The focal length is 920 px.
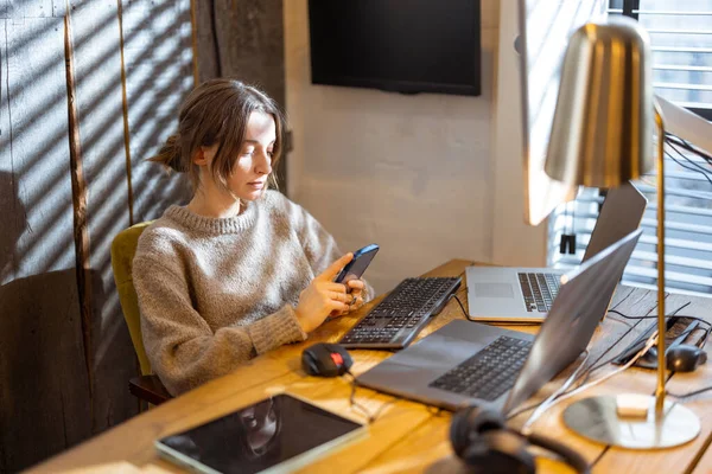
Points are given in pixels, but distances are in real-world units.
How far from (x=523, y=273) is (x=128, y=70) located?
1.12m

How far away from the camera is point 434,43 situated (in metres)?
2.62

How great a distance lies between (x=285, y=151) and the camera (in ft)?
9.64

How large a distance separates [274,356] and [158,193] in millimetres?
909

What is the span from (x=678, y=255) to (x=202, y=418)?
64.5 inches

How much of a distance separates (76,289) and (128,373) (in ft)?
1.03

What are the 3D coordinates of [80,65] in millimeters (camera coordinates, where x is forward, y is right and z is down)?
(2203, -660, -410)

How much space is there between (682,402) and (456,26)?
4.52 feet

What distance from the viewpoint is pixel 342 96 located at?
288cm

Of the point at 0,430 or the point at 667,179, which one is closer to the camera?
the point at 0,430

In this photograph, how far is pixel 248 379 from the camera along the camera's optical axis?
1.63 m

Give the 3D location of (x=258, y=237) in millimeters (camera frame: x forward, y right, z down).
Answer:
(2113, -225, 1)

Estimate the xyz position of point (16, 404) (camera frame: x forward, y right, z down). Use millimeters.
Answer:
(2168, -800, 395)

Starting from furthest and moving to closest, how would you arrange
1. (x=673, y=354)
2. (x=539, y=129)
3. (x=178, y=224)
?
1. (x=178, y=224)
2. (x=673, y=354)
3. (x=539, y=129)

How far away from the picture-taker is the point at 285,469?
4.23ft

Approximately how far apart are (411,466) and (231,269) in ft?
2.72

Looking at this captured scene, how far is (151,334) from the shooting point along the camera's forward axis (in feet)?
5.97

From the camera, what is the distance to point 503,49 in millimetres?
2508

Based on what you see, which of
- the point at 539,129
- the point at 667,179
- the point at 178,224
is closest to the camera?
the point at 539,129

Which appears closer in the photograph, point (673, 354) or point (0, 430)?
point (673, 354)

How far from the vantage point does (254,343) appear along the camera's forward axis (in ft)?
5.82

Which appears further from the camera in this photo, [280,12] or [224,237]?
[280,12]

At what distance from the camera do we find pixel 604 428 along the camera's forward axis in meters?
1.43
